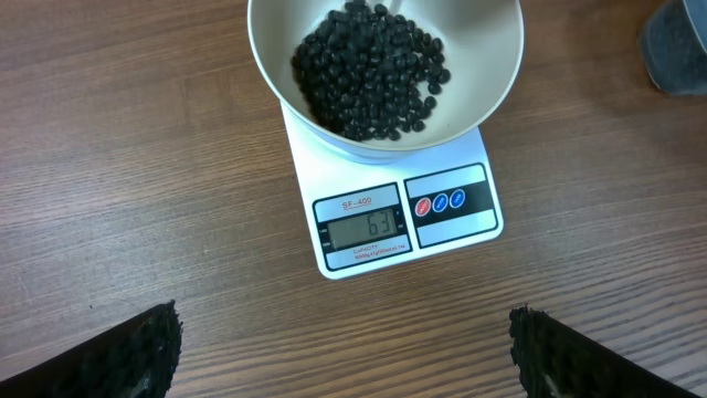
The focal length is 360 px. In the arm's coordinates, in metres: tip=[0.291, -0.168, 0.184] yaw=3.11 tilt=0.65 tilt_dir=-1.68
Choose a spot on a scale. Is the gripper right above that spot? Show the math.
Scale: pixel (409, 209)
Going straight down, the gripper lands at: (339, 289)
Error right in the image ≈ 0.053 m
Error up in the image ≈ 0.063 m
Image right, in the arm's axes = (cos(yaw), sin(yaw)) = (cos(3.11), sin(3.11)) = (-1.000, 0.032)
Image up, in the arm's axes = (-sin(yaw), cos(yaw)) = (-0.032, -1.000)
Move = error right · image right + error up · image up = 0.053 · (-1.000, 0.032) + 0.063 · (-0.032, -1.000) = (-0.055, -0.061) m
Goal = tip + move = (0.291, -0.168) + (-0.055, -0.061) = (0.236, -0.229) m
Distance to move = √((-0.055)² + (-0.061)²) = 0.082 m
Lined up (within 0.02 m)? 0.082 ≥ 0.02, so no
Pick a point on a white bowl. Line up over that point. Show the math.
White bowl: pixel (477, 25)
Going straight down, the gripper lands at: (339, 289)
Error right in the image ≈ 0.095 m
Error up in the image ≈ 0.188 m
Image right, in the arm's axes = (cos(yaw), sin(yaw)) = (cos(3.11), sin(3.11)) = (-1.000, 0.032)
Image up, in the arm's axes = (-sin(yaw), cos(yaw)) = (-0.032, -1.000)
Move = error right · image right + error up · image up = 0.095 · (-1.000, 0.032) + 0.188 · (-0.032, -1.000) = (-0.101, -0.185) m
Goal = tip + move = (0.291, -0.168) + (-0.101, -0.185) = (0.190, -0.353) m
Distance to move = √((-0.101)² + (-0.185)²) = 0.211 m
Lined up before the move (within 0.02 m)? 0.211 ≥ 0.02, so no
